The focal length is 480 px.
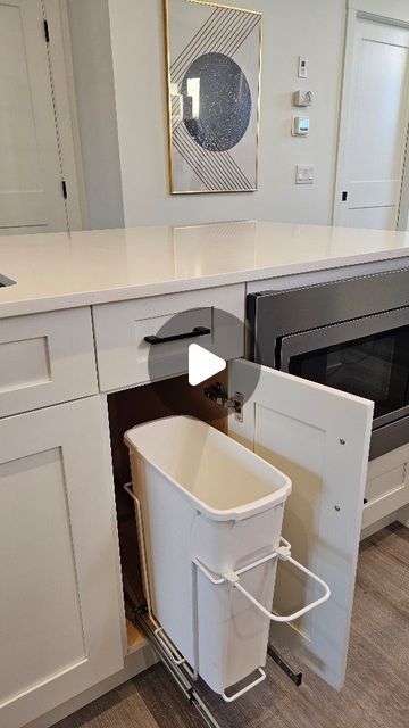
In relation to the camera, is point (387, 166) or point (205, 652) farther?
point (387, 166)

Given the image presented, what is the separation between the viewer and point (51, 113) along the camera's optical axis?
8.74 ft

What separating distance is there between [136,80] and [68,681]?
2.45 meters

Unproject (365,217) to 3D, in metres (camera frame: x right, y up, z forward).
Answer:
(1.25, 1.13, 3.71)

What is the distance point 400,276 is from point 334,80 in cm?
259

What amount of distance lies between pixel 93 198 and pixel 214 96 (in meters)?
0.87

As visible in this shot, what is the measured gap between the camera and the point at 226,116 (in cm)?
269

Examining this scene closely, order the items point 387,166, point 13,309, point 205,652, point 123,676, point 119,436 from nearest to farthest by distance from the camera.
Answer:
point 13,309, point 205,652, point 123,676, point 119,436, point 387,166

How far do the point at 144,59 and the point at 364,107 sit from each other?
179 cm

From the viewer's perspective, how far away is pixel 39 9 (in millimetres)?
2502

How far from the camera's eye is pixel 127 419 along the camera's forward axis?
1472 mm

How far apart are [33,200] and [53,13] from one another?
97cm

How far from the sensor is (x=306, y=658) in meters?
1.00

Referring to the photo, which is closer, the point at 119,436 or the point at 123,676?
the point at 123,676

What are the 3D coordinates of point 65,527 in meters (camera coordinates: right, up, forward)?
(-0.24, -0.29, 0.84)

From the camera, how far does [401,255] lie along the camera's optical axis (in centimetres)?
120

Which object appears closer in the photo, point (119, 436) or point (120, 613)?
point (120, 613)

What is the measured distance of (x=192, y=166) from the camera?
8.66ft

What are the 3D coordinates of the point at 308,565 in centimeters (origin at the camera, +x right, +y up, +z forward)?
(21, -40, 94)

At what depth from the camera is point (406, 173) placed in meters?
3.84

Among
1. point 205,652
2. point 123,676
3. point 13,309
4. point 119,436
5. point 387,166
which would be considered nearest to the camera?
point 13,309

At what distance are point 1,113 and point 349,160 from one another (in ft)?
7.52

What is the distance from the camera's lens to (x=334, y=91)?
10.3 feet
